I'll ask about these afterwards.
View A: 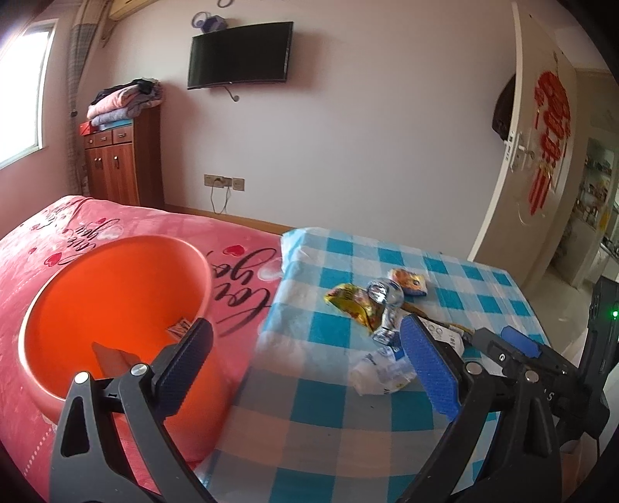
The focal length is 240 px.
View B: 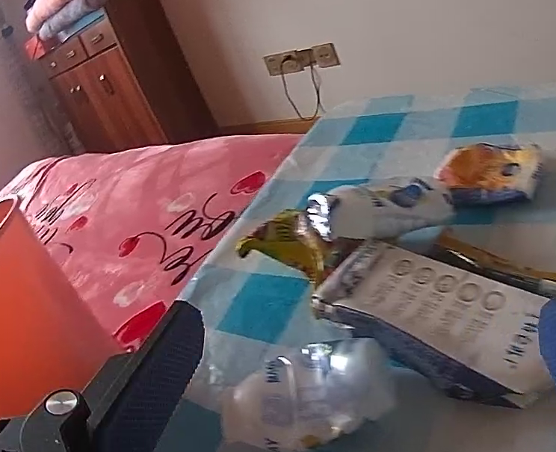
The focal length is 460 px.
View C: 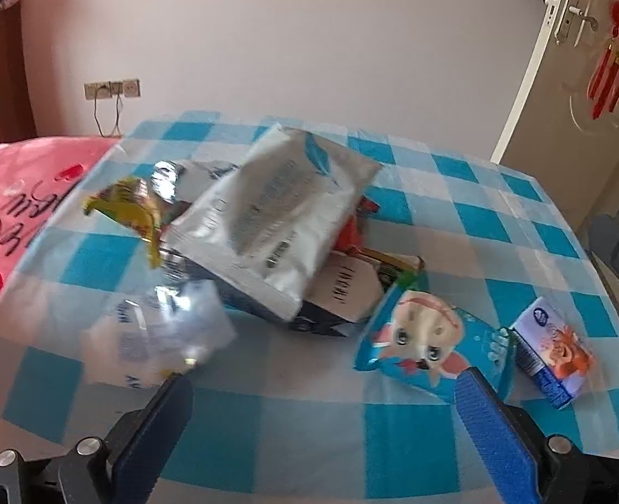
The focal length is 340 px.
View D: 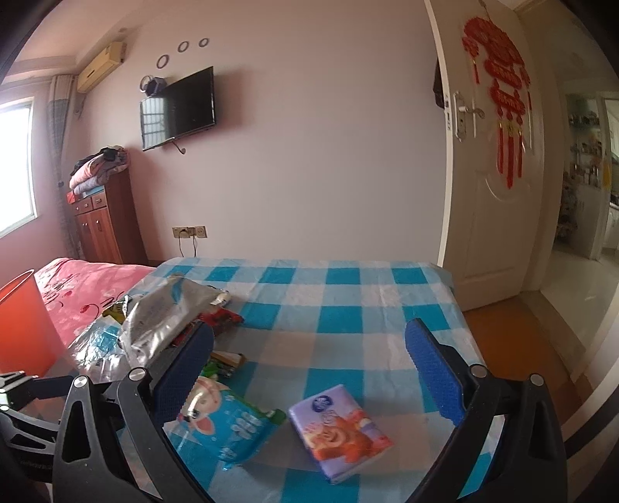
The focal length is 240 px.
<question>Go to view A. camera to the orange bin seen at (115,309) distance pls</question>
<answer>~0.23 m</answer>
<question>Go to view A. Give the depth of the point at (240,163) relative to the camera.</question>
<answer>~1.52 m</answer>
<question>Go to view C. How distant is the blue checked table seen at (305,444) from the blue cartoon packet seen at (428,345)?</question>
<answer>~0.09 m</answer>
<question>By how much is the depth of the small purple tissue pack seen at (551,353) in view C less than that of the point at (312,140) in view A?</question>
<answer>1.16 m</answer>
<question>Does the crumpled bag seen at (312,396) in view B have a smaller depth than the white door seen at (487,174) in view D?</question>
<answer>yes</answer>
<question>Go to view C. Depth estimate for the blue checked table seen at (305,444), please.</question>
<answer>~0.16 m</answer>
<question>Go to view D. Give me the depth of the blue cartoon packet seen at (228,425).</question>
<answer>~0.14 m</answer>
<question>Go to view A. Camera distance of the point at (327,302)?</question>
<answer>~0.36 m</answer>
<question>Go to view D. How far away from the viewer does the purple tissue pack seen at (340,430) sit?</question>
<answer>~0.14 m</answer>
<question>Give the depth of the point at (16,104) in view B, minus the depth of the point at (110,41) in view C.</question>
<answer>1.28 m</answer>
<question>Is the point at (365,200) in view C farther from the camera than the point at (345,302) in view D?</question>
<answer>no</answer>
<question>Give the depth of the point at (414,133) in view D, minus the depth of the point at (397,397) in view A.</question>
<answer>0.88 m</answer>
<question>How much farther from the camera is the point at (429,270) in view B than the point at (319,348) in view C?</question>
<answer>0.04 m</answer>
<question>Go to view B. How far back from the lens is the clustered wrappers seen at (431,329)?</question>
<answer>~0.21 m</answer>
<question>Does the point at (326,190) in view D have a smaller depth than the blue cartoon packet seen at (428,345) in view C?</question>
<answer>no</answer>
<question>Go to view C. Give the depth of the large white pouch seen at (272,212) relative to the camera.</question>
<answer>~0.20 m</answer>
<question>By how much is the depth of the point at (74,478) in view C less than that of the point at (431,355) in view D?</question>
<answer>0.03 m</answer>
